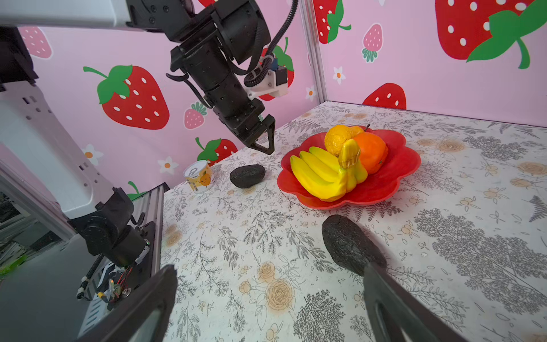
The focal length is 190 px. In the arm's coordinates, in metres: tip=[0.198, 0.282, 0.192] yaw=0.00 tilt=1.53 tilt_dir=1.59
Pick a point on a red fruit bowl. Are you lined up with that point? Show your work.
Red fruit bowl: at (379, 188)
Spot straight below the gripper: below the image
Offset right in the image ≈ 0.147 m
Offset up in the image ≈ 0.202 m
Image right, in the arm's axes = (cos(yaw), sin(yaw)) = (cos(0.00), sin(0.00)) = (1.000, 0.000)
Image up, in the arm's axes = (-sin(yaw), cos(yaw)) = (0.000, 1.000)
Move = offset right · image right + offset up · image up = 0.147 · (1.000, 0.000) + 0.202 · (0.000, 1.000) = (0.147, 0.202) m
Target = tip + move = (0.198, 0.282) + (0.147, 0.202) = (0.345, 0.484) m
Length of the move = √(0.147² + 0.202²) = 0.250 m
Lined up (within 0.02 m)? 0.250 ≥ 0.02, so no
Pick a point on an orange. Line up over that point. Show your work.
Orange: at (373, 146)
Spot straight below the gripper: below the image
Offset right in the image ≈ 0.167 m
Offset up in the image ≈ 0.261 m
Image right, in the arm's axes = (cos(yaw), sin(yaw)) = (cos(0.00), sin(0.00)) = (1.000, 0.000)
Image up, in the arm's axes = (-sin(yaw), cos(yaw)) = (0.000, 1.000)
Move = offset right · image right + offset up · image up = 0.167 · (1.000, 0.000) + 0.261 · (0.000, 1.000) = (0.167, 0.261) m
Target = tip + move = (0.198, 0.282) + (0.167, 0.261) = (0.365, 0.543) m
Length of the move = √(0.167² + 0.261²) = 0.310 m
Lined up before the move (within 0.02 m)? 0.310 ≥ 0.02, so no
